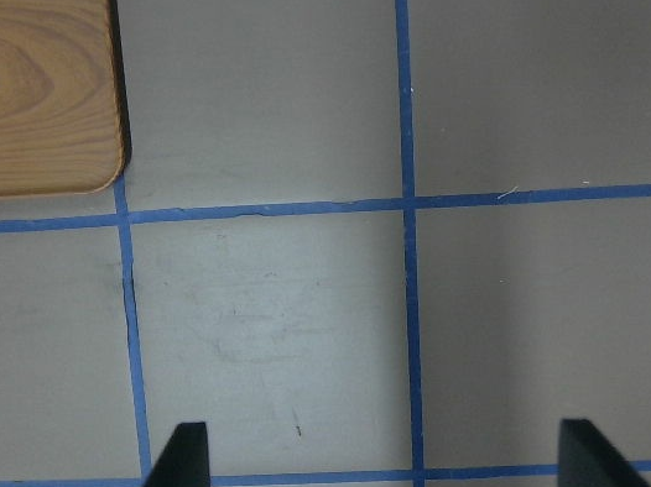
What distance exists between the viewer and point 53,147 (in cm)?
47.5

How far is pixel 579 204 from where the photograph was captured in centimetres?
46.3

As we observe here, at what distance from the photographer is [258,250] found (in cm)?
48.3

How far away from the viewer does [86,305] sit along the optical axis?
49.8 centimetres

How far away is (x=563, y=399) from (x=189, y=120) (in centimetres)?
39.3

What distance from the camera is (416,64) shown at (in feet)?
1.49

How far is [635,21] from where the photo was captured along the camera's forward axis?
0.44 m

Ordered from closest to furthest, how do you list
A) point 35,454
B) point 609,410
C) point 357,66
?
point 357,66 → point 609,410 → point 35,454

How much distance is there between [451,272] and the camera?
47.7 centimetres

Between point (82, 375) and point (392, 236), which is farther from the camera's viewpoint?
point (82, 375)

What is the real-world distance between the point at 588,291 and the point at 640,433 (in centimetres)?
13.4

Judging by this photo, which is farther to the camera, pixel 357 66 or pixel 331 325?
pixel 331 325

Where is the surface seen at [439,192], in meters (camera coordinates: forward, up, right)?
(0.468, 0.042, 0.094)

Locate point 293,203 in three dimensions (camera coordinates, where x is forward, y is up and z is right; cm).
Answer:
(47.5, 3.4, -2.6)

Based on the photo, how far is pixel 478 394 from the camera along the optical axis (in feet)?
1.61

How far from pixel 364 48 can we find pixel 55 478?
46.3 cm

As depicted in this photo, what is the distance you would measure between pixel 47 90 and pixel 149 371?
250 mm

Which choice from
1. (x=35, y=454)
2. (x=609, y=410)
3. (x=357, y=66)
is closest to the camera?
(x=357, y=66)

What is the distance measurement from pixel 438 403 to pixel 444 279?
10.8cm

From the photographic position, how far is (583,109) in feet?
1.48

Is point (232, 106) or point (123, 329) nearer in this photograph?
point (232, 106)

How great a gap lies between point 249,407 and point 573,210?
320 millimetres

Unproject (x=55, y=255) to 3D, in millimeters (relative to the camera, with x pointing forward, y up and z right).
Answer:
(492, -10, -230)
